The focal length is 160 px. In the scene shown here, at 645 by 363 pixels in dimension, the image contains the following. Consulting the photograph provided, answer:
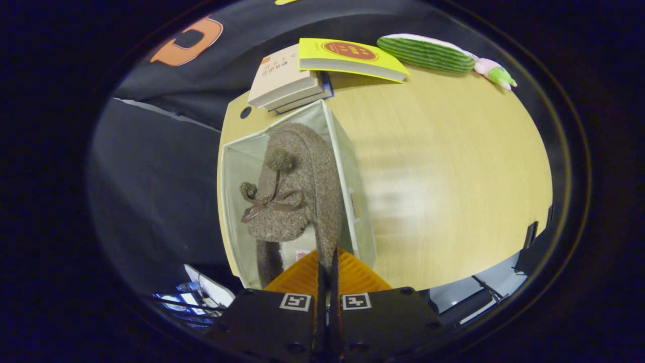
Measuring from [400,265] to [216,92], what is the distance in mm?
942

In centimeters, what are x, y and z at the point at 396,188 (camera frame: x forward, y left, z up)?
(28.6, -12.9, -1.1)

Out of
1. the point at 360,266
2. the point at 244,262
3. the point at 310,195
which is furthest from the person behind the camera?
the point at 244,262

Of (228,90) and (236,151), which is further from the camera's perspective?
(228,90)

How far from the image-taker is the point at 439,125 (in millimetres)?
266

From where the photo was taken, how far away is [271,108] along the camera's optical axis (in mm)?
369

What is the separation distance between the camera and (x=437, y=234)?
0.242 metres

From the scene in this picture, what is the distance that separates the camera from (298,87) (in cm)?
29.6

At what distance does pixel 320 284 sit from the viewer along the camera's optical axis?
81mm

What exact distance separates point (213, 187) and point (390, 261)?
99.2 cm

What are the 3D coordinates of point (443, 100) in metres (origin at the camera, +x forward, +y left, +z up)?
(0.265, -0.287, 0.236)

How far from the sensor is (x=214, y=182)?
2.666 ft

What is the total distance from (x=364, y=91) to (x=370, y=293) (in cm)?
44.5

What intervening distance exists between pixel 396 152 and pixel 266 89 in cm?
32.7

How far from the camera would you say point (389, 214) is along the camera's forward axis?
0.928 feet

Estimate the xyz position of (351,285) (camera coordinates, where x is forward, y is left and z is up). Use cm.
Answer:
(7.7, -1.4, -7.0)

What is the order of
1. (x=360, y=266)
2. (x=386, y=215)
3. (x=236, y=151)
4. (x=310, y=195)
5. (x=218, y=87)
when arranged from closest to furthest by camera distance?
1. (x=360, y=266)
2. (x=310, y=195)
3. (x=236, y=151)
4. (x=386, y=215)
5. (x=218, y=87)

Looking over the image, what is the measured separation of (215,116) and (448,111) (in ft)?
3.257

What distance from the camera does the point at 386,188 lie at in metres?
0.292

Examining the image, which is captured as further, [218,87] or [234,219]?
[218,87]

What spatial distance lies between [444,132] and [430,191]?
0.153 metres

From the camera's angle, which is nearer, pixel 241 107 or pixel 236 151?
pixel 236 151

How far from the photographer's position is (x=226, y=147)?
224 mm
